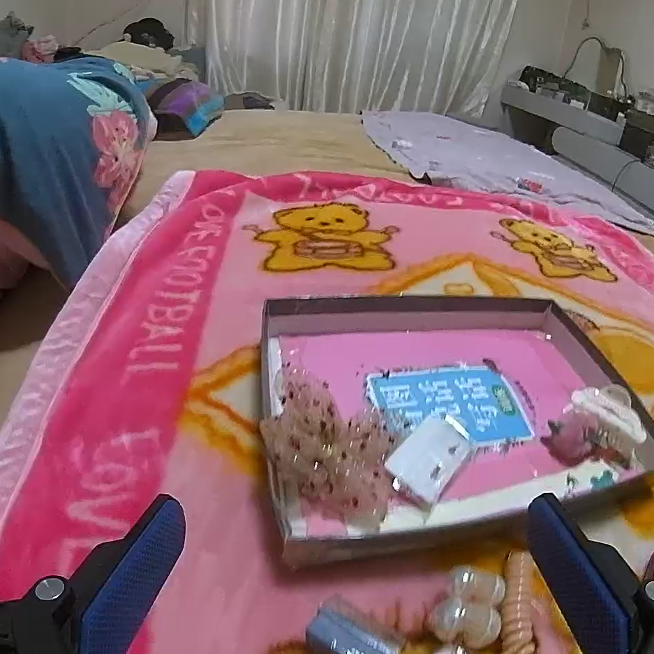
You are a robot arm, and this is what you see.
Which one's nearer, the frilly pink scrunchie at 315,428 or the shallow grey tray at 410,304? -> frilly pink scrunchie
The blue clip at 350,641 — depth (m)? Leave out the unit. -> 0.172
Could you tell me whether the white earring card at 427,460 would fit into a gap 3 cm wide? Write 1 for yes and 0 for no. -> 0
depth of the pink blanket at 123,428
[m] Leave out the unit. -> 0.292
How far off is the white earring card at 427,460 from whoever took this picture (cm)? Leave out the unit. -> 28.0
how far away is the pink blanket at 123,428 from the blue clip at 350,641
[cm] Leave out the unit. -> 22.6
